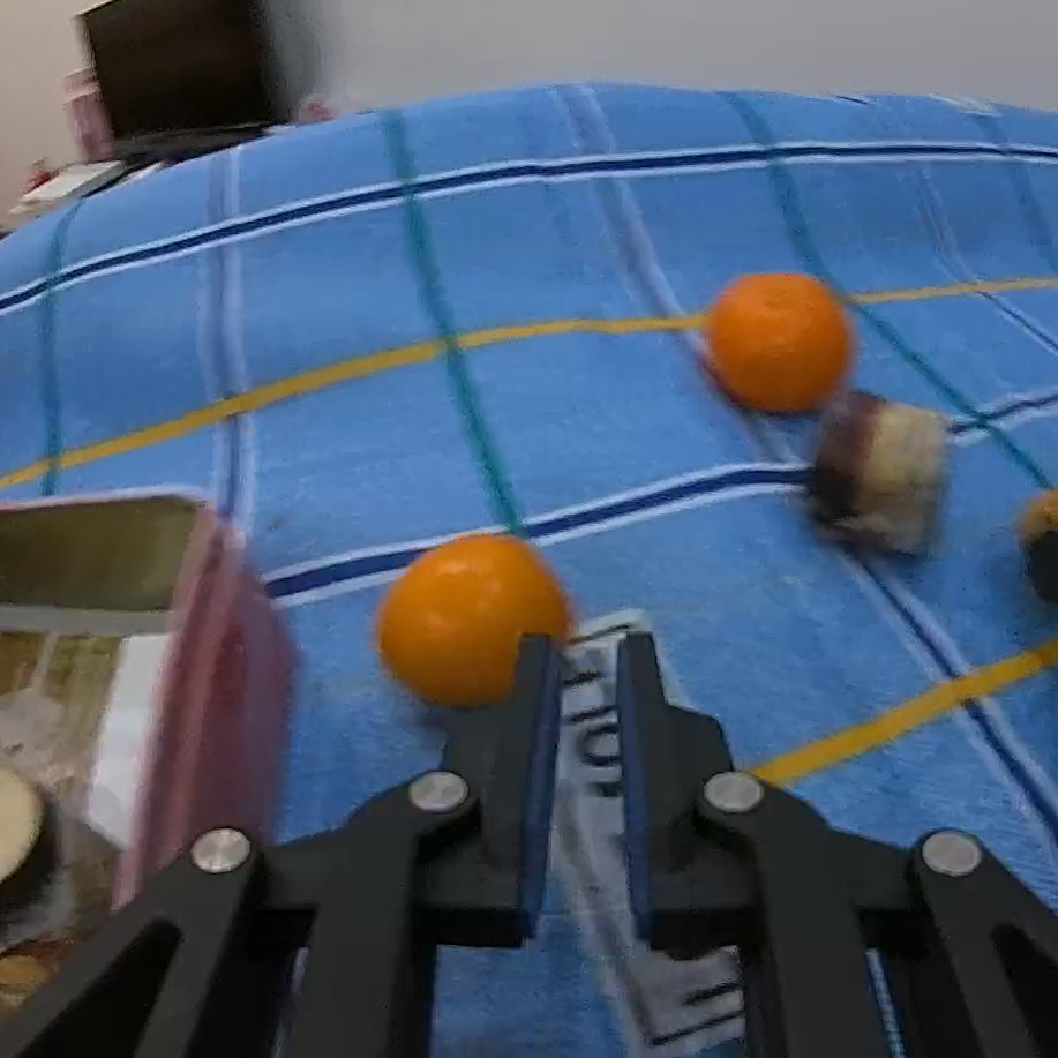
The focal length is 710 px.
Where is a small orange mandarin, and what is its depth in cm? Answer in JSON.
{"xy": [457, 614], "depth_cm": 13.0}
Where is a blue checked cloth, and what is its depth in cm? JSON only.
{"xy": [239, 327], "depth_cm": 22.2}
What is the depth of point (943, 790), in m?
0.12
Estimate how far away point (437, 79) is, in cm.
130.1
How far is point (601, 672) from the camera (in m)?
0.15
